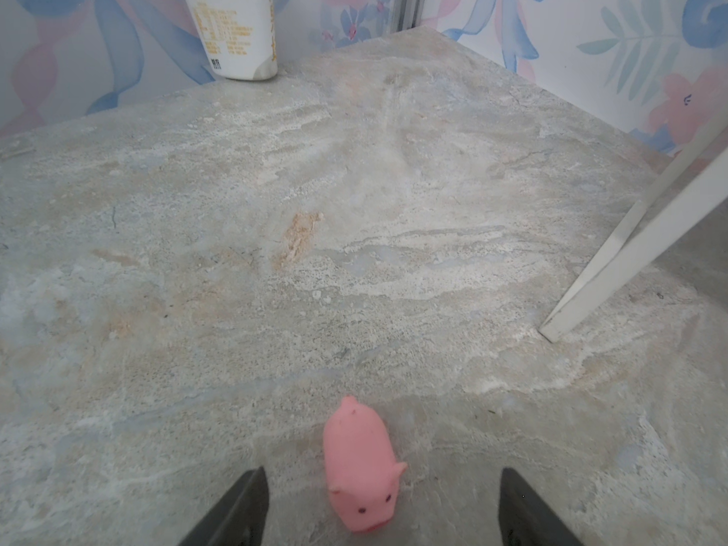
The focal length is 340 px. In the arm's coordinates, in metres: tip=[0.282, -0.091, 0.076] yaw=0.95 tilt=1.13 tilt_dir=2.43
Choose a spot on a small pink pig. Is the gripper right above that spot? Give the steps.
Small pink pig: at (359, 472)
Going straight down, the gripper lands at: (361, 503)
Error right in the picture ≈ -0.001 m
Error up in the picture ≈ 0.010 m
Picture right, in the arm's axes = (cos(yaw), sin(yaw)) = (cos(0.95), sin(0.95)) = (0.582, 0.813)
Picture up, in the arm's axes = (-sin(yaw), cos(yaw)) = (-0.813, 0.582)
Move = error right × picture right + error up × picture up = -0.001 × (0.582, 0.813) + 0.010 × (-0.813, 0.582) = (-0.009, 0.005) m
Goal = tip + move = (0.282, -0.091) + (-0.009, 0.005) = (0.273, -0.086) m
Length of the move = √((-0.009)² + 0.005²) = 0.010 m
Lined up (within 0.02 m)? 0.010 < 0.02, so yes
